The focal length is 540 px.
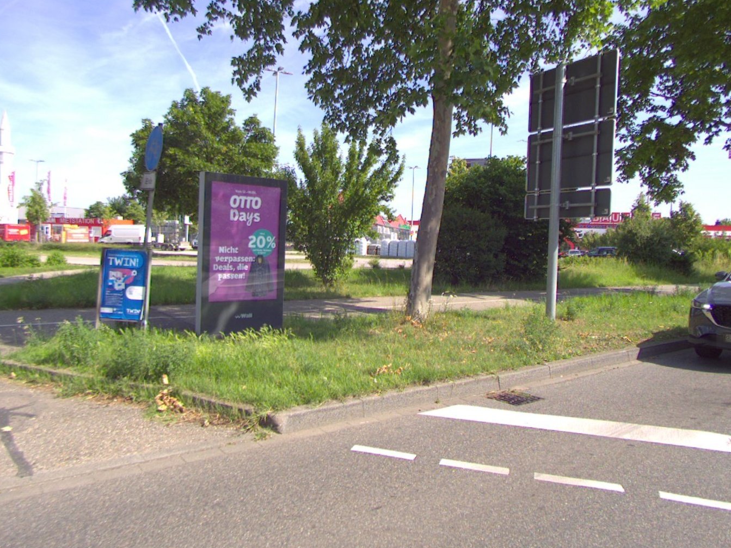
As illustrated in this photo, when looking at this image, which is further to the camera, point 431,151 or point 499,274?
point 499,274

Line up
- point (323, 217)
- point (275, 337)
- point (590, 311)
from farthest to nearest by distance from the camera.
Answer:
point (323, 217) > point (590, 311) > point (275, 337)

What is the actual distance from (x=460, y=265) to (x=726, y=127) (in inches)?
370

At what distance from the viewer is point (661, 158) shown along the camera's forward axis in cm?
1966

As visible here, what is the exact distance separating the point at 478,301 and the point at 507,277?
5641 mm

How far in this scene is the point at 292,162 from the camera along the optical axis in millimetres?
16679

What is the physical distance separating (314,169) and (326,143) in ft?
3.91

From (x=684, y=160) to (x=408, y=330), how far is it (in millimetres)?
16912

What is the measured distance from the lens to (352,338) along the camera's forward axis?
7309mm

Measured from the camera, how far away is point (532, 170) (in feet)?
37.5

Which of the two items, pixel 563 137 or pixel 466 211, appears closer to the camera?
pixel 563 137

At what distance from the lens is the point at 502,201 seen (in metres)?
22.0

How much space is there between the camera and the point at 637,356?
327 inches

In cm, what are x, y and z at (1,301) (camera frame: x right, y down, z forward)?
(-687, 51, 987)

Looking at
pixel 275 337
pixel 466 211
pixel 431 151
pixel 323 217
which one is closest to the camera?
pixel 275 337

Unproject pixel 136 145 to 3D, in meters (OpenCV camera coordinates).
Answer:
(-9.39, -5.08, 21.52)

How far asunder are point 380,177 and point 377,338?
959 centimetres

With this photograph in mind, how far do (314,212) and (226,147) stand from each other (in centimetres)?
823

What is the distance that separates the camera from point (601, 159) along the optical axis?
397 inches

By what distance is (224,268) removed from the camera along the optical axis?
7991 mm

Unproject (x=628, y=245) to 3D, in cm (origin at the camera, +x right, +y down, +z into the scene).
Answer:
(1459, -155, 3081)

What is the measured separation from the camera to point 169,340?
6677 millimetres

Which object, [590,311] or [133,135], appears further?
[133,135]
